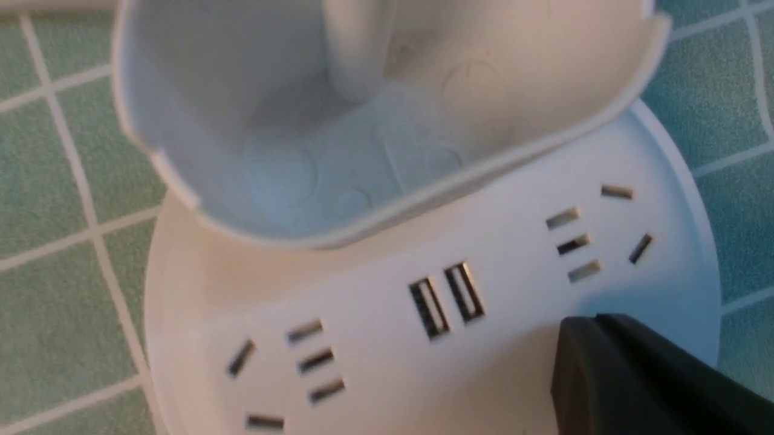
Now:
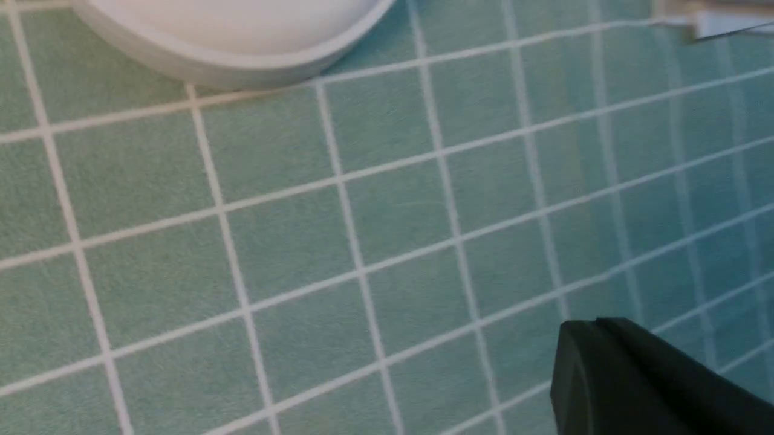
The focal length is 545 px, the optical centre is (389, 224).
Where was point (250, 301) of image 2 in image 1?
out of view
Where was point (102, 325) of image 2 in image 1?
out of view
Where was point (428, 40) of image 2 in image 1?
out of view
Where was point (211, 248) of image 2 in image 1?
out of view
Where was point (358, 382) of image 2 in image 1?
out of view
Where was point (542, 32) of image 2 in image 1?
out of view
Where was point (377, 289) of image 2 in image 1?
out of view
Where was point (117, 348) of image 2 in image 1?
out of view
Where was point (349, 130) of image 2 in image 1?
out of view
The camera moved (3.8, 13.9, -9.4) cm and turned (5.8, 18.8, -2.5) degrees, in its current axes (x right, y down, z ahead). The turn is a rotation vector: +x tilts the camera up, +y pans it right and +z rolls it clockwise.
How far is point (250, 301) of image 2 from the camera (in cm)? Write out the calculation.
Match in image 1: out of view, so can't triangulate
Depth ≈ 20.3 cm
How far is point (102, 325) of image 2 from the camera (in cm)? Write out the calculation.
Match in image 1: out of view, so can't triangulate
Depth ≈ 18.3 cm
